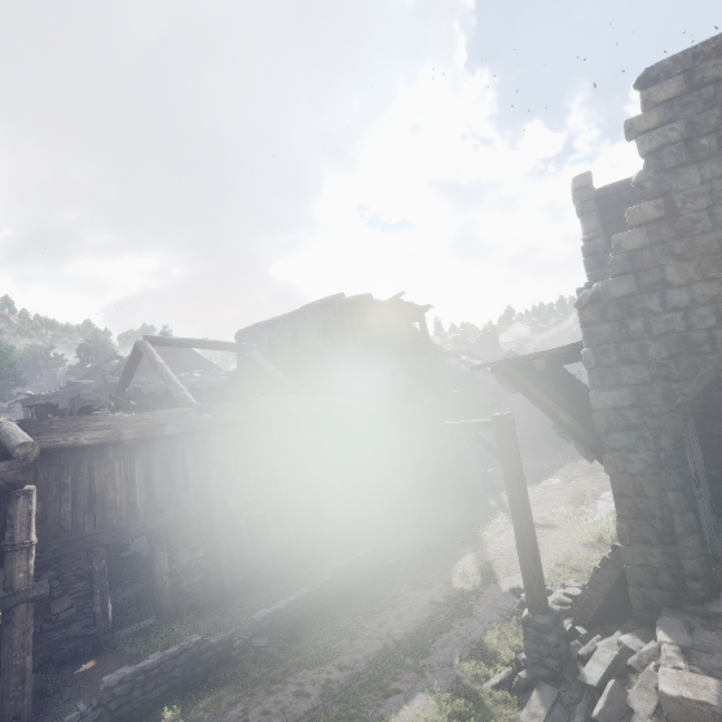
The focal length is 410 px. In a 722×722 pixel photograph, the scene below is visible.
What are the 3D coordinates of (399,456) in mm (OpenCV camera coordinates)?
(1861, 4565, 20160)

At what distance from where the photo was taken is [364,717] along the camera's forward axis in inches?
276

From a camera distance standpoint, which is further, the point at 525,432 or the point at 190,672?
the point at 525,432

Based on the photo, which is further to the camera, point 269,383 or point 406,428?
point 406,428

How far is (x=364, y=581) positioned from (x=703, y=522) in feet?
28.9

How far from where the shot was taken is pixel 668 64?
709cm

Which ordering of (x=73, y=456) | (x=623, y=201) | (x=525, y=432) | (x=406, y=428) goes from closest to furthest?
1. (x=73, y=456)
2. (x=623, y=201)
3. (x=406, y=428)
4. (x=525, y=432)

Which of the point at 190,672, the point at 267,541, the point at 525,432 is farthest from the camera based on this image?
the point at 525,432

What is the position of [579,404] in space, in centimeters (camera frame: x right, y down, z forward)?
(551, 108, 1033)

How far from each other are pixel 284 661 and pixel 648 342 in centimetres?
968

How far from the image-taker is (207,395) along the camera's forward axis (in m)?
21.7

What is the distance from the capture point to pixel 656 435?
749 centimetres

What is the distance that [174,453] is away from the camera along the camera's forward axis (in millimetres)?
12590

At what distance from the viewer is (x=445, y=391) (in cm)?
2889

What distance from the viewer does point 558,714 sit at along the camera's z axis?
6.53 m

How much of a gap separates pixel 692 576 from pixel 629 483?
174 cm

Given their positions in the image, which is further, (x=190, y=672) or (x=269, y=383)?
(x=269, y=383)

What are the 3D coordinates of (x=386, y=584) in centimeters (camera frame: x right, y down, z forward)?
(72, 623, 1186)

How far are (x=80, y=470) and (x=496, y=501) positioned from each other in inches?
666

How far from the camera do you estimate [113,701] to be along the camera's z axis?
763 centimetres

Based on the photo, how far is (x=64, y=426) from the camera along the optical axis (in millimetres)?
10800

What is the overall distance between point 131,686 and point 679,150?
13.7m

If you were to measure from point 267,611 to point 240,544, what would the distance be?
378cm
